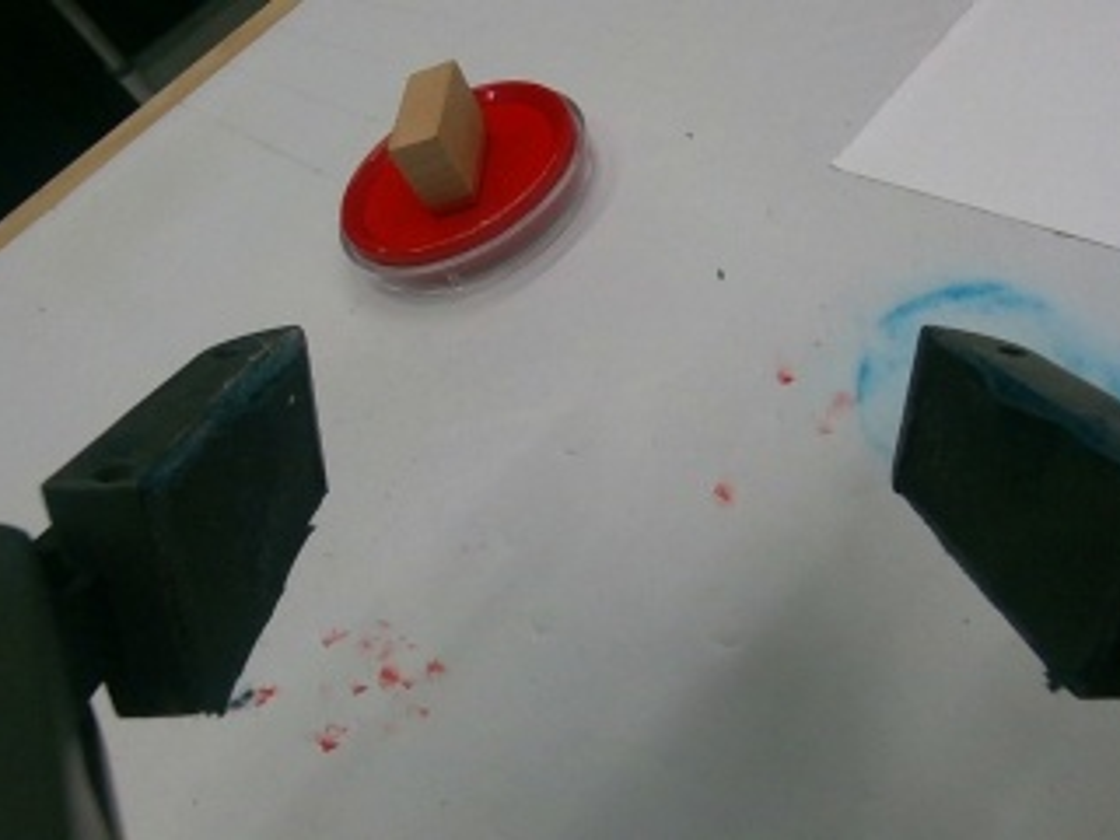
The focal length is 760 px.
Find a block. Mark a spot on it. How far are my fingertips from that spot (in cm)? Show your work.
Where the fingertips would meet: at (604, 387), depth ≈ 10.8 cm
Block: at (435, 134), depth ≈ 19.3 cm
Ahead = object depth - fingertip depth = 19.3 - 10.8 = 8.5 cm
Right of the fingertips ≈ -3.9 cm
Down from the fingertips ≈ -6.8 cm
Total distance = sqrt(ahead^2 + right^2 + down^2) = sqrt(8.5^2 + (-3.9)^2 + (-6.8)^2) = 11.6 cm
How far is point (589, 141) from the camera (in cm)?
23.2
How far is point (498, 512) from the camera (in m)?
0.167
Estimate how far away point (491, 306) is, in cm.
20.5
